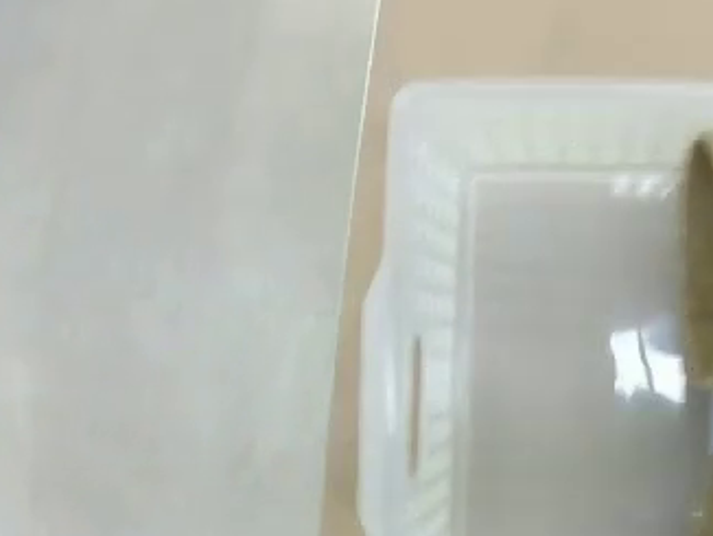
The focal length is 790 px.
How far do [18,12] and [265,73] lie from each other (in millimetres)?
614

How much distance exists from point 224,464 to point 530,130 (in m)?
1.065

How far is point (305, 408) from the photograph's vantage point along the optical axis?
122.6cm

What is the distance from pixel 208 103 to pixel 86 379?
1.711 feet

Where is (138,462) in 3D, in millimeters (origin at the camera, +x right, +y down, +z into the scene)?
(-381, 323, 1305)

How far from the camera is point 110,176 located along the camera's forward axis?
1379 millimetres

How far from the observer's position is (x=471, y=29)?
32.1 centimetres

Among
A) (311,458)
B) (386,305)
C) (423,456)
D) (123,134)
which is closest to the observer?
(386,305)

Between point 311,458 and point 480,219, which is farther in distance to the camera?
point 311,458

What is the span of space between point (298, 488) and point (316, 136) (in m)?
0.558

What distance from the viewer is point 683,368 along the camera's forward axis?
288mm

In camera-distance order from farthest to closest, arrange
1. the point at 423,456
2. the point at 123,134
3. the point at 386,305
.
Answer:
the point at 123,134 → the point at 423,456 → the point at 386,305

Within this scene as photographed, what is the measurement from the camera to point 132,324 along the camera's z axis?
1334 mm

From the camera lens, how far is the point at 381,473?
0.272 meters

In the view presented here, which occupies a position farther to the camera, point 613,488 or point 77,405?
point 77,405

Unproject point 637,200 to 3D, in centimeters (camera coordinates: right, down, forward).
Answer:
(10.9, -2.8, 29.8)

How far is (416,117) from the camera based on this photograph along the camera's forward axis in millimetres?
262

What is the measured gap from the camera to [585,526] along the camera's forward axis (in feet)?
0.966

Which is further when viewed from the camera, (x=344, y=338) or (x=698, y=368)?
(x=344, y=338)

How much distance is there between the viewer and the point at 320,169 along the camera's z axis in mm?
1259

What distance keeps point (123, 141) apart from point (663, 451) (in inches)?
49.34

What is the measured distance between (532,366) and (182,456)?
107.4cm

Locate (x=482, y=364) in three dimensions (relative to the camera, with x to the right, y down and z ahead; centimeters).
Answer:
(5.0, 3.8, 31.1)
